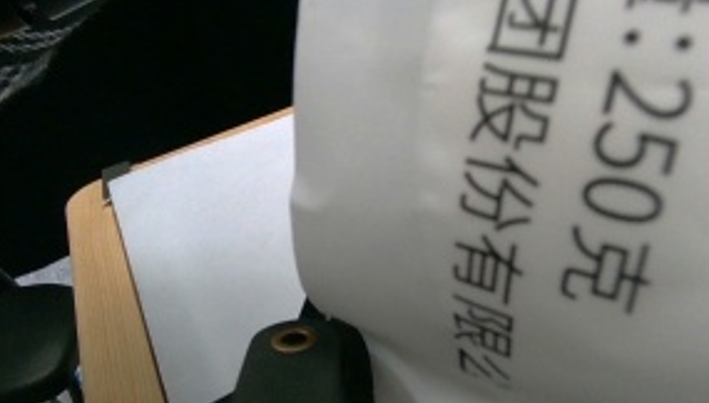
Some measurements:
Where along the depth axis is the point at (68, 292), counting from the camera? Reply in plain English. Answer: Relative to the camera, the point at (68, 292) sits at a depth of 0.359 m.
What distance is the point at (41, 312) from the camera at? Reply in plain English. Answer: The z-distance from the camera to the point at (41, 312) is 0.349 m.
Not the pixel distance, the real one: how far is the point at (264, 309) from the point at (177, 207)? Reply in plain English. Answer: The distance separating the point at (264, 309) and the point at (177, 207) is roughly 0.120 m.
I'm trying to tell which is farther from the camera, the point at (264, 309) or the point at (282, 366). Reply in plain English. Answer: Checking the point at (264, 309) against the point at (282, 366), the farther from the camera turns out to be the point at (264, 309).
Estimate the distance from the camera to the point at (207, 342). Reply in plain English. Answer: Looking through the camera, the point at (207, 342) is about 0.257 m away.
distance from camera to the point at (220, 284)? Reply in plain English. Answer: The point at (220, 284) has a depth from the camera of 0.285 m.
